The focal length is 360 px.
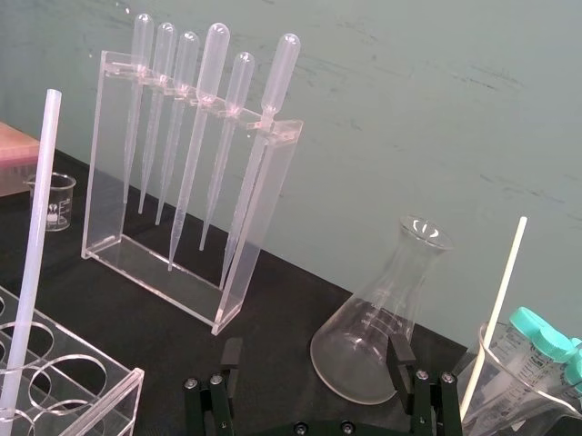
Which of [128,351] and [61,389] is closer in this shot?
[61,389]

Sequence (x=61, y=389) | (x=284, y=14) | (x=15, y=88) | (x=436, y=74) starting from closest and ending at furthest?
(x=61, y=389)
(x=436, y=74)
(x=284, y=14)
(x=15, y=88)

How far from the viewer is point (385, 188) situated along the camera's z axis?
642 millimetres

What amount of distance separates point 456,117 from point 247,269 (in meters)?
0.448

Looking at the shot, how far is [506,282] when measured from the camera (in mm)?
287

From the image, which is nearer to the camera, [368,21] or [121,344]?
[121,344]

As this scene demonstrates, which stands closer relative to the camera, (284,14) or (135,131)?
(135,131)

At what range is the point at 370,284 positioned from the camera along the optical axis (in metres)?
0.289

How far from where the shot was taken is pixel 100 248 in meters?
0.348

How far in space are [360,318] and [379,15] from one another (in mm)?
495

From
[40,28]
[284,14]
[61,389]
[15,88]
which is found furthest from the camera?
[15,88]

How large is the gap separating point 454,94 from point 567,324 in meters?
0.436

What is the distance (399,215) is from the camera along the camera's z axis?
0.647 meters

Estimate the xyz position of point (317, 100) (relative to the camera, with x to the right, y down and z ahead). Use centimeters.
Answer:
(4.1, -21.9, 63.4)

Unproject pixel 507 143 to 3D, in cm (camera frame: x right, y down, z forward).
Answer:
(33.4, -12.5, 55.6)

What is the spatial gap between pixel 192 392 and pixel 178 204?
0.179 meters

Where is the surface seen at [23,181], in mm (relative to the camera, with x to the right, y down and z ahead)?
(-302, -47, 394)

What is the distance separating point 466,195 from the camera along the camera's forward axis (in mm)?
599

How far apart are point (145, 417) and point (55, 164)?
396mm

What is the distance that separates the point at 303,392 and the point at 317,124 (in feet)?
1.581

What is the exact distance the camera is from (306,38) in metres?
0.608

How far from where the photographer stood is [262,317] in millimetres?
346

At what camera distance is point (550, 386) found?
9.59 inches
